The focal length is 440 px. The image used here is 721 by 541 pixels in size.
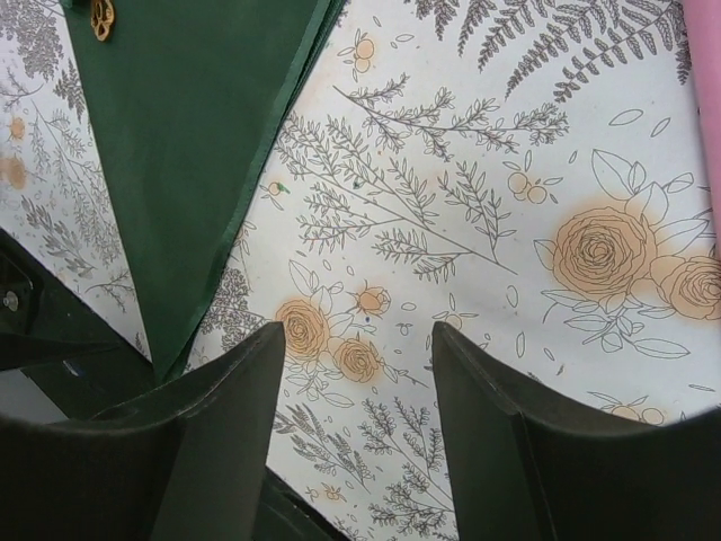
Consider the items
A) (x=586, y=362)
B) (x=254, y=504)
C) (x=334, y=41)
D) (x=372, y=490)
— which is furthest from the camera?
(x=372, y=490)

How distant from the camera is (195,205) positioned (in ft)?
0.978

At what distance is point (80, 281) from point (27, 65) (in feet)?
0.591

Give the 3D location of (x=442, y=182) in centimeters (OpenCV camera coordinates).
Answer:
(4.1, -4.7, 22.3)

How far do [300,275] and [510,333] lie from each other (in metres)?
0.126

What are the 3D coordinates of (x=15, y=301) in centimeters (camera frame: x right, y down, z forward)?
(-32.9, 2.5, 41.6)

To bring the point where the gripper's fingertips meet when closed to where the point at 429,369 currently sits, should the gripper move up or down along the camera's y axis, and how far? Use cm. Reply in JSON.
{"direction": "down", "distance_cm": 3.2}

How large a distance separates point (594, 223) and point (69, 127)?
0.381m

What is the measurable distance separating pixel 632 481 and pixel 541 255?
0.578 feet

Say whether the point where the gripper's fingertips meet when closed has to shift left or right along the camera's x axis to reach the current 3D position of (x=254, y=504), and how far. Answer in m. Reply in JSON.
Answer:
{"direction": "left", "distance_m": 0.025}

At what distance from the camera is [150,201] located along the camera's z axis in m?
0.315

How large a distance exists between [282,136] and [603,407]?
22.3cm

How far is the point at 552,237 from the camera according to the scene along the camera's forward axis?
20.5cm

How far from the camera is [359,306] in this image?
0.256 meters

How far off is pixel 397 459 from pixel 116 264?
0.261 metres

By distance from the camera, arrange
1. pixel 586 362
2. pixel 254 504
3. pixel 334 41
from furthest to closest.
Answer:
pixel 334 41, pixel 586 362, pixel 254 504

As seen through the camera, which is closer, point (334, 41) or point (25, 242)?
point (334, 41)

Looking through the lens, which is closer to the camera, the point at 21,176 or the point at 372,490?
the point at 372,490

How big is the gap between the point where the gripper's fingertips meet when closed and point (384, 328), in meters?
0.104

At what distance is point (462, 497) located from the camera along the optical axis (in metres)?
0.105

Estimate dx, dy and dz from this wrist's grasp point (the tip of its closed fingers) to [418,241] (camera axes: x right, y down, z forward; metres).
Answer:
(0.032, -0.037, 0.085)

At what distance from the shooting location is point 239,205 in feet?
0.923

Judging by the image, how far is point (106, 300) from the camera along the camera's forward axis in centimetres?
36.3

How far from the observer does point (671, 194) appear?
0.182m

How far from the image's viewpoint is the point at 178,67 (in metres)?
0.286

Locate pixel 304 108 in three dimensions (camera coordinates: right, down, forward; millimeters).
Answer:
(-32, -95, 251)
